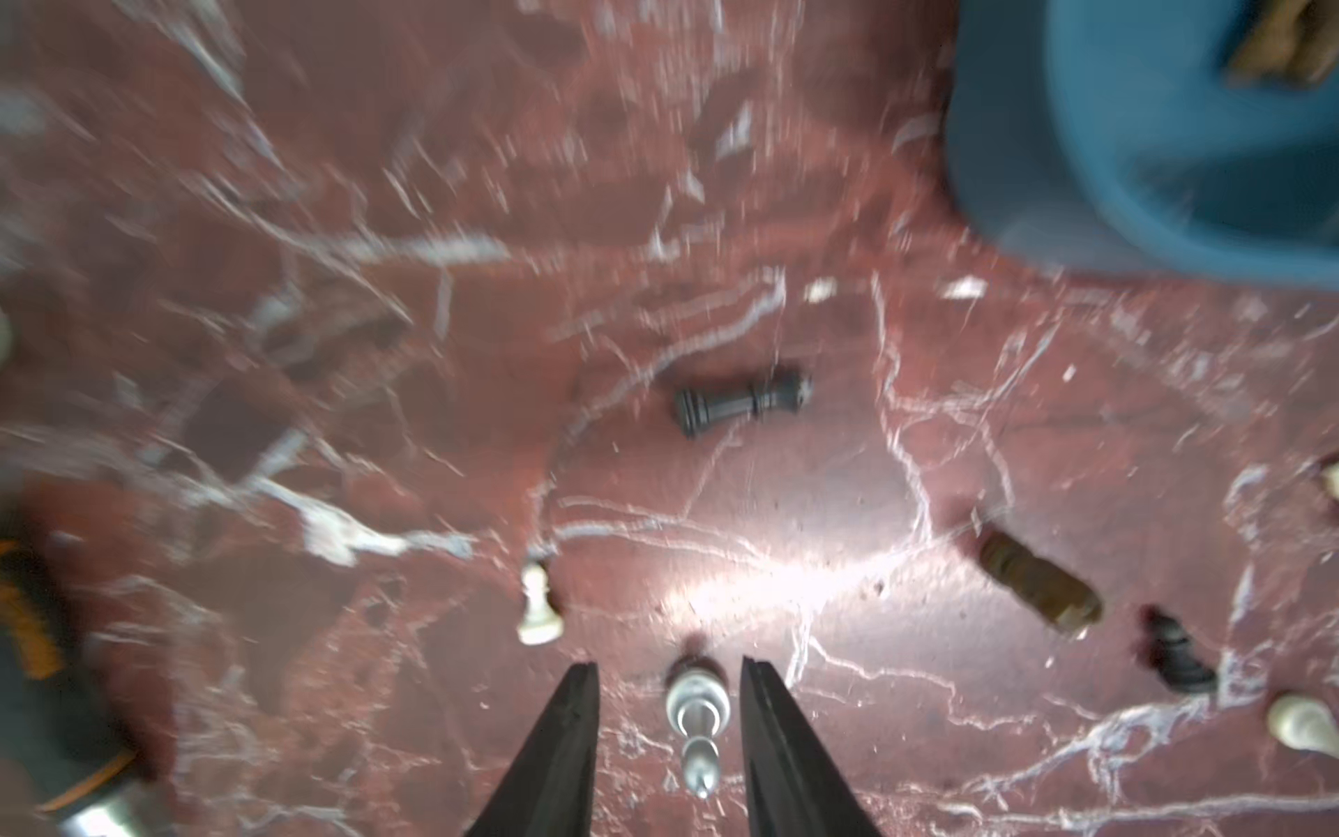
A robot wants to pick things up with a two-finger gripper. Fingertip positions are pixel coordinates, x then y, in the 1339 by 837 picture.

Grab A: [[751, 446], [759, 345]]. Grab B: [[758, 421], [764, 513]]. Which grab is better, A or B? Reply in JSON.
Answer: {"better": "A", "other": "misses"}

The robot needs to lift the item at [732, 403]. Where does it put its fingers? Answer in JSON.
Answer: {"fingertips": [[739, 352], [746, 447]]}

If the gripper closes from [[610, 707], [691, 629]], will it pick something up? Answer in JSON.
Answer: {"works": false, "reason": "misses"}

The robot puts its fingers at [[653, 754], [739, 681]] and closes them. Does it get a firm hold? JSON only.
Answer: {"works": true}

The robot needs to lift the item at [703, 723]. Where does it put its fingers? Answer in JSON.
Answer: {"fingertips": [[644, 711], [749, 708]]}

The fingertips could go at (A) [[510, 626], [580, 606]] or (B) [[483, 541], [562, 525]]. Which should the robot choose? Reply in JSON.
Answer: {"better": "A", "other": "misses"}

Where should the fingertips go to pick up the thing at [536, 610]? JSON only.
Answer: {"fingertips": [[510, 611], [573, 595]]}

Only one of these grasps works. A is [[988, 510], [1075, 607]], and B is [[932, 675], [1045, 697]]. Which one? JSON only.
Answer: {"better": "A", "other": "misses"}

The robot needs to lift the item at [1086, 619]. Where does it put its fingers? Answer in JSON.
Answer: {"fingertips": [[999, 644], [1024, 496]]}

